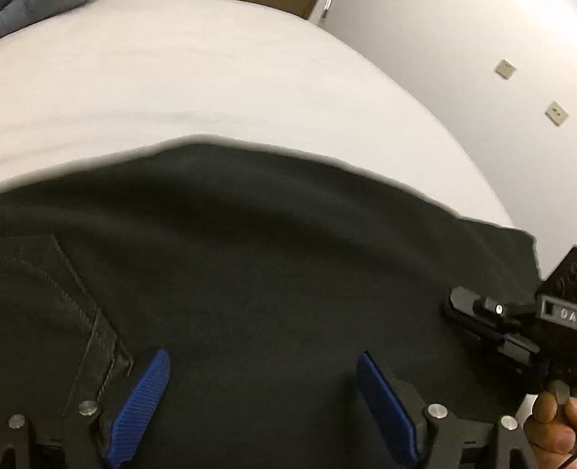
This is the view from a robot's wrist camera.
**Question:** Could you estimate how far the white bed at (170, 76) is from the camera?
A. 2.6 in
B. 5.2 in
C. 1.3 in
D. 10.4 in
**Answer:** D

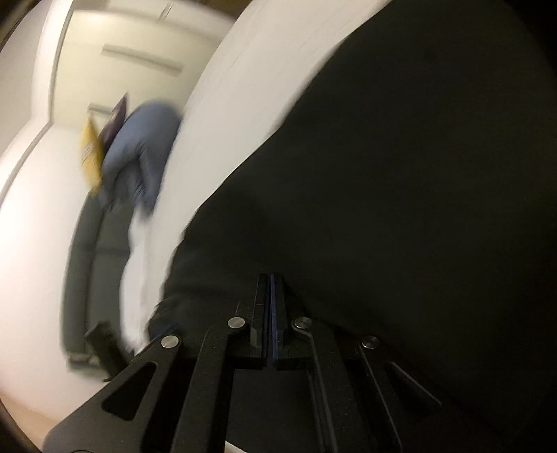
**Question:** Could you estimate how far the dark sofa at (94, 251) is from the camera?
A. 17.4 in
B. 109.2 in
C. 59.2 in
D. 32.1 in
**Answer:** C

